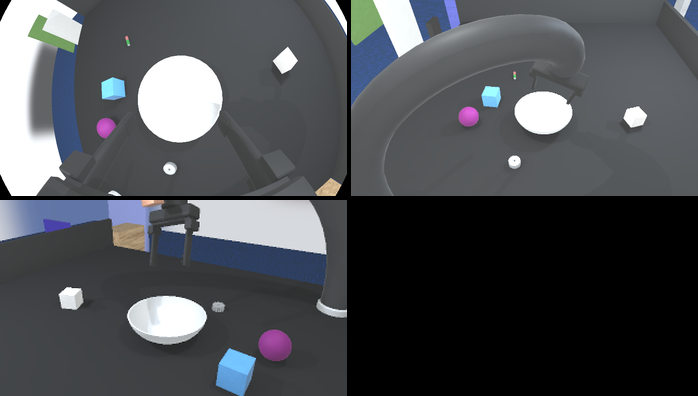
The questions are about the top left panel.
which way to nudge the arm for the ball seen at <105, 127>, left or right left
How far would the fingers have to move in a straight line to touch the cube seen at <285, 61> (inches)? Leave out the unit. 11.5
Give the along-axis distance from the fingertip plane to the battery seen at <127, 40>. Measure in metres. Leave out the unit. 0.275
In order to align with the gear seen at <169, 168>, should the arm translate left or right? left
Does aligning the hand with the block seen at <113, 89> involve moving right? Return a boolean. False
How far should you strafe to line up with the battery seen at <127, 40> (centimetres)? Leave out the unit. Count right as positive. -17.1
